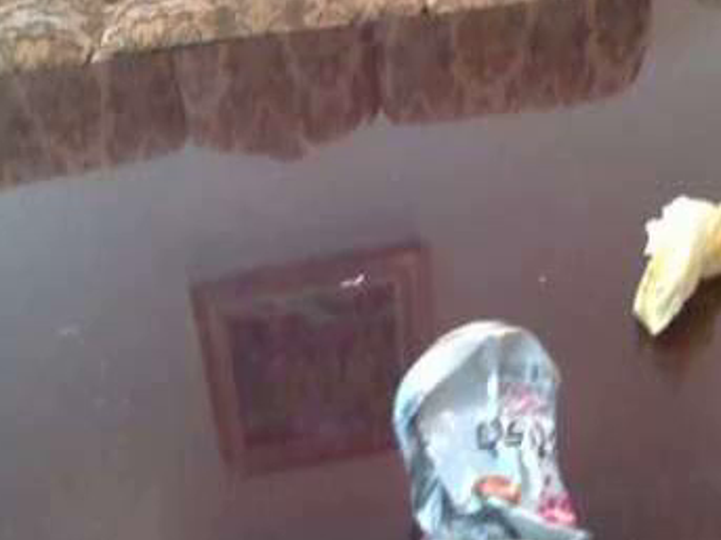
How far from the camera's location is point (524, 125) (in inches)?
23.27

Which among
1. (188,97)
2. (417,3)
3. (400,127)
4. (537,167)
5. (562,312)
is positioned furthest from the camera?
(417,3)

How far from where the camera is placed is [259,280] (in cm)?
43.6

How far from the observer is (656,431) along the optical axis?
0.29 metres

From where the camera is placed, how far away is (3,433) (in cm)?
34.4

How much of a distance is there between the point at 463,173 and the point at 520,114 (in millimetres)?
114

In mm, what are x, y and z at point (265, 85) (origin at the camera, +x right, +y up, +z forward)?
(-100, 146, 754)

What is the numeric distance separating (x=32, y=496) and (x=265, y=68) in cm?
55.2

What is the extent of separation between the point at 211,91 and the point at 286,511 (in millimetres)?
536

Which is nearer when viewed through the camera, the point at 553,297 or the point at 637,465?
the point at 637,465

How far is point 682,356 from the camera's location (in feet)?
1.10

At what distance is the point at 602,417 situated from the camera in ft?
1.01

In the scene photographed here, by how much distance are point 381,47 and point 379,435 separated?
556 mm

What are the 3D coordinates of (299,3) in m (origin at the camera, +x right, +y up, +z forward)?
(-0.103, 0.338, 1.209)

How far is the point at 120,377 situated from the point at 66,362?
3.9 centimetres

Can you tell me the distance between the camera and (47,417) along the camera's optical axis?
0.35m

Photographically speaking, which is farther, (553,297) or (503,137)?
(503,137)

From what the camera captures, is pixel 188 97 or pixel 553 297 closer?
pixel 553 297

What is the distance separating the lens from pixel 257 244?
0.47 meters

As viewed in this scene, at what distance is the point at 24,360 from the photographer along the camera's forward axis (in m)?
0.39

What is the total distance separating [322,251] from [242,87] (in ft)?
1.12

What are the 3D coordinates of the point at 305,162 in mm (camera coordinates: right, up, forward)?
(-45, 65, 577)

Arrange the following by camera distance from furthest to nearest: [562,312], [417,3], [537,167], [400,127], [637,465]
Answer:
1. [417,3]
2. [400,127]
3. [537,167]
4. [562,312]
5. [637,465]
